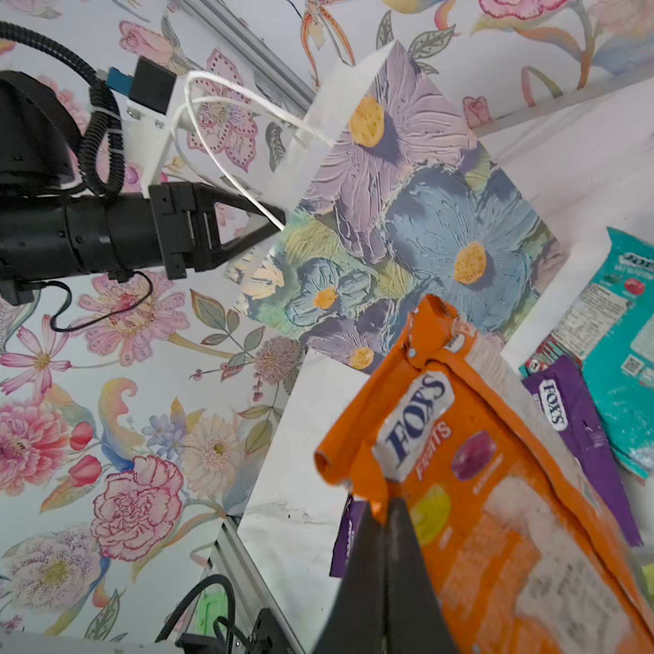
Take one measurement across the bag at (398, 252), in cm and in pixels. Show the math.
Actual size ~ 20.6 cm
Opposite edges: (339, 360), (468, 127)
Size in pixels = sqrt((468 - 339)**2 + (360 - 127)**2) = 266 px
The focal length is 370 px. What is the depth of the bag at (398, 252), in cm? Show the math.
Distance = focal length * actual size / size in pixels = 370 * 20.6 / 266 = 28.7 cm
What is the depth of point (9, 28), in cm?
25.1
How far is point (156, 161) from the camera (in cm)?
28.7
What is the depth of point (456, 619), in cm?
8.4
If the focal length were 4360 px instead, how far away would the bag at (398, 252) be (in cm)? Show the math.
Distance = focal length * actual size / size in pixels = 4360 * 20.6 / 266 = 337.7 cm
